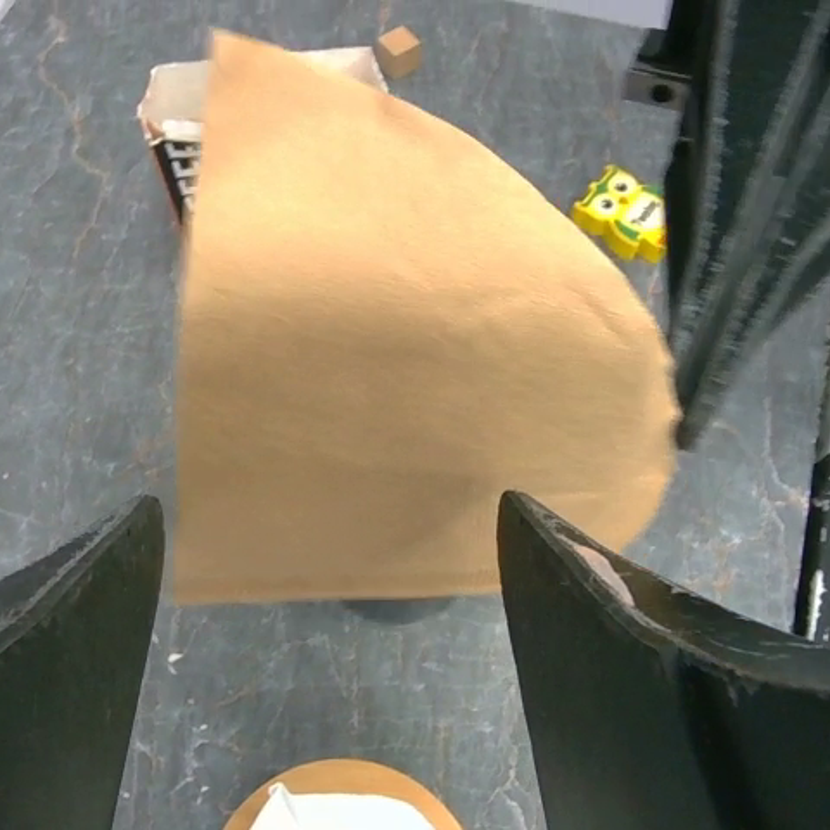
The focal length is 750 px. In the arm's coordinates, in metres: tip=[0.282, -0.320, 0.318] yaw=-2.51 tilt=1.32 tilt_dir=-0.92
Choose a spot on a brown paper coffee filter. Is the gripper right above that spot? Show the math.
Brown paper coffee filter: pixel (424, 363)
Where the gripper would land: (375, 677)
Error right in the picture ~ 0.019 m
Error up in the picture ~ 0.019 m
Picture right, in the arm's axes = (cos(yaw), sin(yaw)) = (cos(-2.51), sin(-2.51)) = (-0.807, -0.590)
Picture up, in the arm's axes = (-sin(yaw), cos(yaw)) = (0.590, -0.807)
Move = error right * picture right + error up * picture up = 0.019 * (-0.807, -0.590) + 0.019 * (0.590, -0.807) = (-0.004, -0.027) m
Goal = tip + move = (0.282, -0.320) + (-0.004, -0.027) = (0.278, -0.347) m
Distance to move = sqrt((-0.004)**2 + (-0.027)**2) = 0.027 m
Lined up (within 0.02 m)? 0.027 >= 0.02, so no
